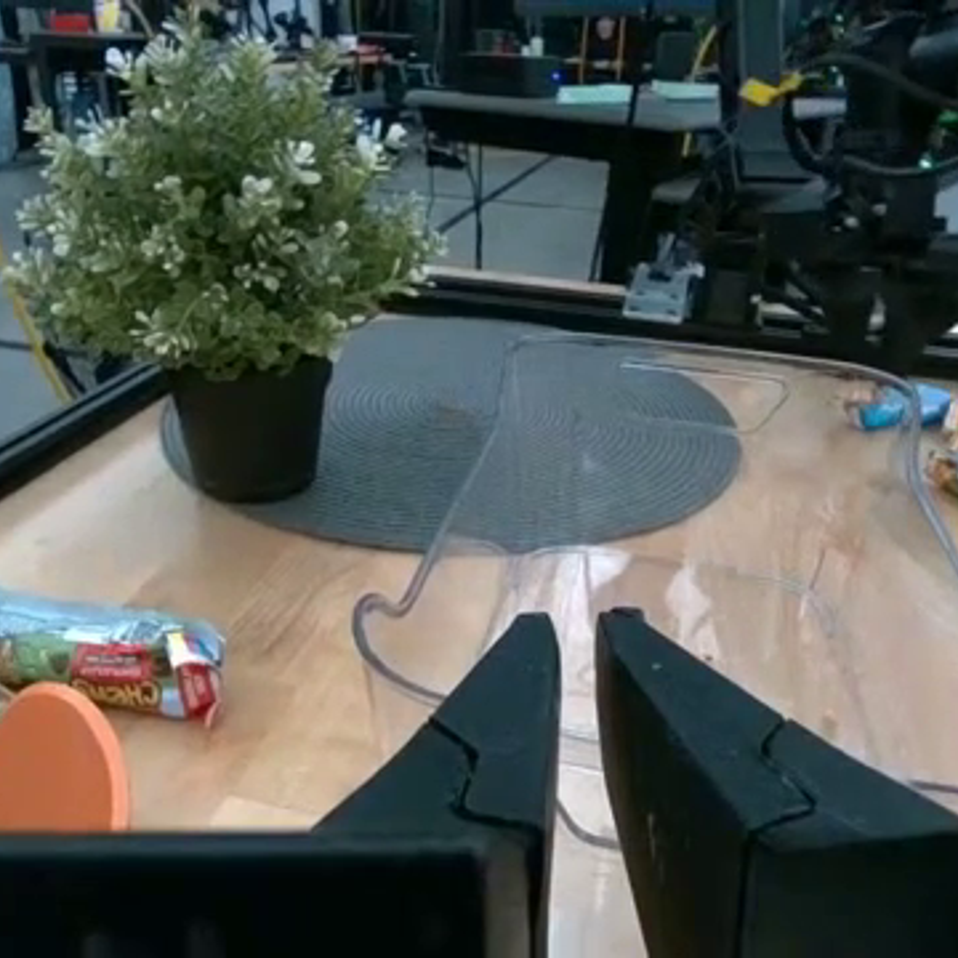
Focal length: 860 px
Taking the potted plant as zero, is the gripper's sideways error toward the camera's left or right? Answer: right
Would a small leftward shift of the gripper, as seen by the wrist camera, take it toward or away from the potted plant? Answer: toward
